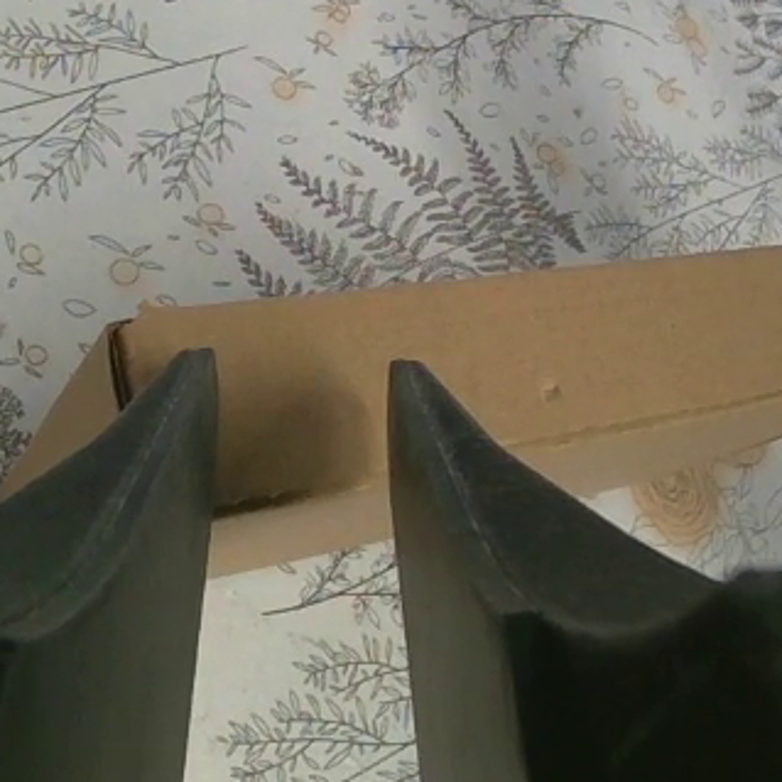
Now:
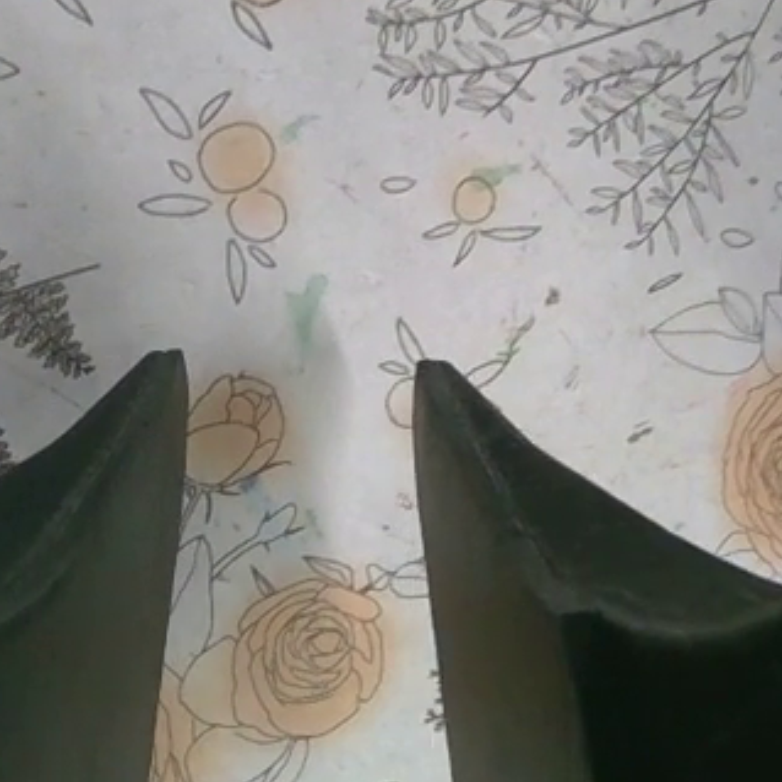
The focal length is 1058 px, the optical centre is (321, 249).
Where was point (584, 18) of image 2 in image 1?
[379, 743]
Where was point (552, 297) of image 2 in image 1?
out of view
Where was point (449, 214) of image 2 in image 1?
out of view
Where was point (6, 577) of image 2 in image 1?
on the gripper
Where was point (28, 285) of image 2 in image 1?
out of view
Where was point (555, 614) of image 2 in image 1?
on the gripper
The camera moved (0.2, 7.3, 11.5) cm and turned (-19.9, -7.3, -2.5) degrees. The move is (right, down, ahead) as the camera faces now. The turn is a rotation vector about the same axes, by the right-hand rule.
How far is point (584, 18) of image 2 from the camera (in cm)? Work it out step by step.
Match in image 1: (379, 743)
Lens distortion: small
With the camera's turn undone = (379, 743) rotated by (19.9, 7.3, 2.5) degrees = (493, 352)
Disparity in y = 352 - 18 = 334 px
Pixels from centre = 352 - 249 = 103 px
Depth = (focal length * move down - pixels from centre * move ahead) / disparity = (1058 * 7.3 - 103 * 11.5) / 334 = (7723.4 - 1184.5) / 334 = 6538.9 / 334 = 19.6 cm
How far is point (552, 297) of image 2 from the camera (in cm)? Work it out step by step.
Match in image 1: out of view, so can't triangulate
Depth ≈ 18.9 cm
